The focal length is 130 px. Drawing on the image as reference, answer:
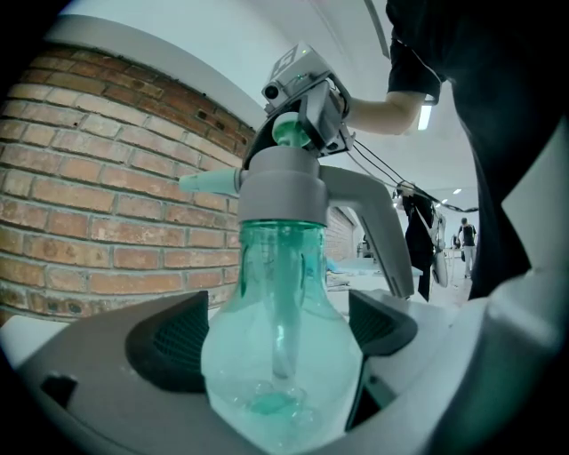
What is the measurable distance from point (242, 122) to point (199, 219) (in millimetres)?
443

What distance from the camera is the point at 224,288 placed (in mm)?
391

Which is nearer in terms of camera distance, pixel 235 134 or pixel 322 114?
pixel 322 114

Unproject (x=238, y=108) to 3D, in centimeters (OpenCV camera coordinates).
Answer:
(-16.3, -43.2, 37.9)

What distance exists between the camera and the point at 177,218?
11.69 inches

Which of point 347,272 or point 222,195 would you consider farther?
point 347,272

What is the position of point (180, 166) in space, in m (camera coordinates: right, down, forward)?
(-0.288, -0.170, 0.300)

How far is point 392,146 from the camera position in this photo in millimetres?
1857

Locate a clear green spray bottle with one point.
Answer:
(280,355)

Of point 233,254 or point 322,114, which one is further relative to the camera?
point 233,254

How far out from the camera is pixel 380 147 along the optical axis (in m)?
1.987

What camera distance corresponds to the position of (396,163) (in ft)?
6.674

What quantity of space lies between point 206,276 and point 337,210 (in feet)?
5.441

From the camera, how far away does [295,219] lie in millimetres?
88

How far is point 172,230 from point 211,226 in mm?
112

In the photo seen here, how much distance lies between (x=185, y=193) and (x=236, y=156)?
9.75 inches

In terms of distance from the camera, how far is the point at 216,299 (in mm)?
362

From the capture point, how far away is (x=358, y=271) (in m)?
0.900
